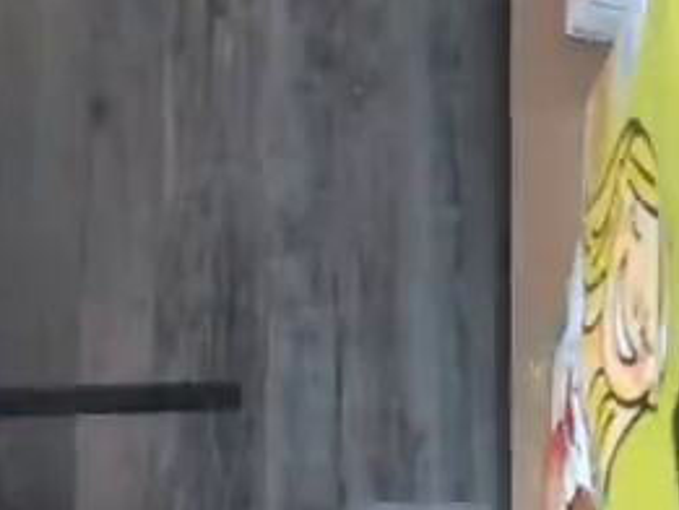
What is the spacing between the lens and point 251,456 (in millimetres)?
1025

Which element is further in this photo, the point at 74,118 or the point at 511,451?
the point at 74,118

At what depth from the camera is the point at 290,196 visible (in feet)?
3.520

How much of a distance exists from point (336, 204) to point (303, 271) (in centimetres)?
5.3

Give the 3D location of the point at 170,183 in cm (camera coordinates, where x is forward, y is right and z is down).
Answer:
(107.5, -11.2, -4.7)

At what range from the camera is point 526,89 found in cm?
102.1

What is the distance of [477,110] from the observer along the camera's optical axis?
1.091 metres

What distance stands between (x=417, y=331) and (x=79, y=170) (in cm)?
24.9

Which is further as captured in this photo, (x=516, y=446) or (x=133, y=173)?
(x=133, y=173)

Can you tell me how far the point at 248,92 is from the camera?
1.093 meters

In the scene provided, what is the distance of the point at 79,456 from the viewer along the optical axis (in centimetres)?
102.6

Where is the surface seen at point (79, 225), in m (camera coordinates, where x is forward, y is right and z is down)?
(1.068, -0.170, -0.019)

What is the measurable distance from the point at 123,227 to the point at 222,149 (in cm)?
8.4

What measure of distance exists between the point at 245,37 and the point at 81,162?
0.141 meters

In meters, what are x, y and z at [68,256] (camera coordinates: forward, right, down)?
(1.062, -0.177, 0.002)

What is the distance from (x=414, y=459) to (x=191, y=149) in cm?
25.8

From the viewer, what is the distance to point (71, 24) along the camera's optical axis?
1.106 m

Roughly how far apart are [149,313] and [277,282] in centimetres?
8.5

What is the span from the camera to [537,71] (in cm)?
102.4

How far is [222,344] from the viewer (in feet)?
3.429
